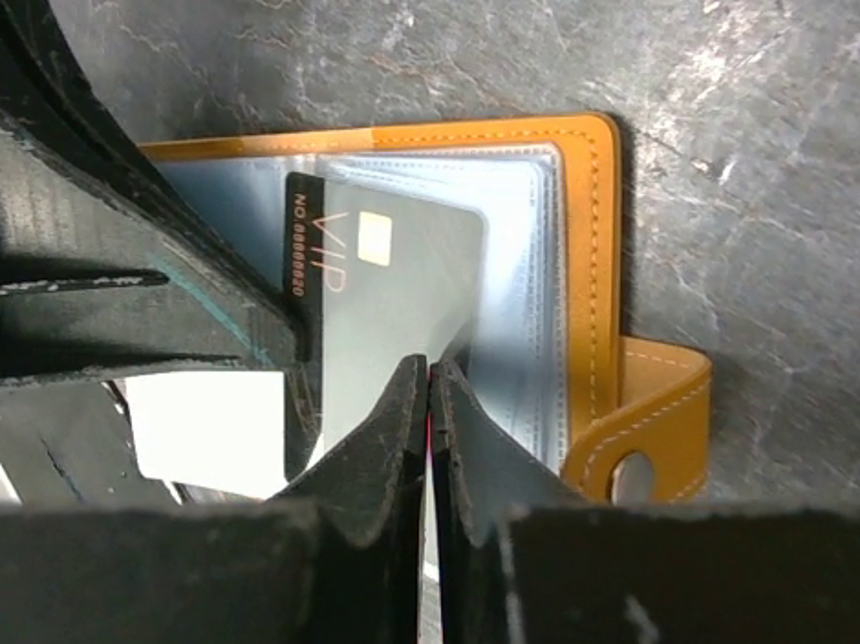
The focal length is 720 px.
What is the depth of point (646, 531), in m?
0.03
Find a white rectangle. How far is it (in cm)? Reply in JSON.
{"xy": [204, 434], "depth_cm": 20.7}
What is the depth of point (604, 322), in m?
0.13
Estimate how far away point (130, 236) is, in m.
0.16
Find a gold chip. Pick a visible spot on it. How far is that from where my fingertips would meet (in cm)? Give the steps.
Where the fingertips would meet: pixel (427, 374), depth: about 14.9 cm
Gold chip: pixel (377, 236), depth: about 16.1 cm
Forward = object depth - fingertip depth = 16.1 - 14.9 = 1.2 cm
Right of the fingertips: about -1.1 cm
Down from the fingertips: about -2.9 cm
Straight-line distance = sqrt(forward^2 + right^2 + down^2) = sqrt(1.2^2 + (-1.1)^2 + (-2.9)^2) = 3.3 cm
